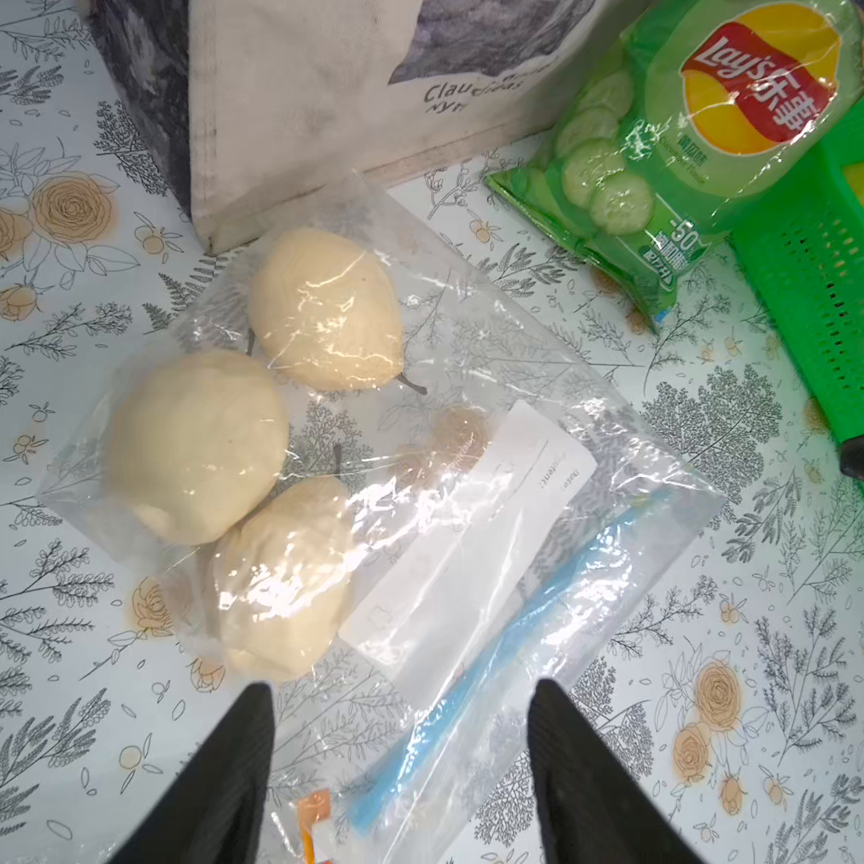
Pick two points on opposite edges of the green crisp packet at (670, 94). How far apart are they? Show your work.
True size ~ 12.7 cm
Edges: (613, 45), (773, 183)
Apparent size = sqrt((773 - 613)**2 + (183 - 45)**2) = 211 px
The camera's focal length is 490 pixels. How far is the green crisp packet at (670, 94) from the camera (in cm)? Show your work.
Distance = focal length * true size / apparent size = 490 * 12.7 / 211 = 29.5 cm
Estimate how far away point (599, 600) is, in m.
0.313
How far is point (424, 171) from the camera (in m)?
0.338
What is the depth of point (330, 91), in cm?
22.7
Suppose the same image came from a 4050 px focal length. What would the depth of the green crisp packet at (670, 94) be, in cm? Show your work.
Distance = focal length * true size / apparent size = 4050 * 12.7 / 211 = 243.8 cm
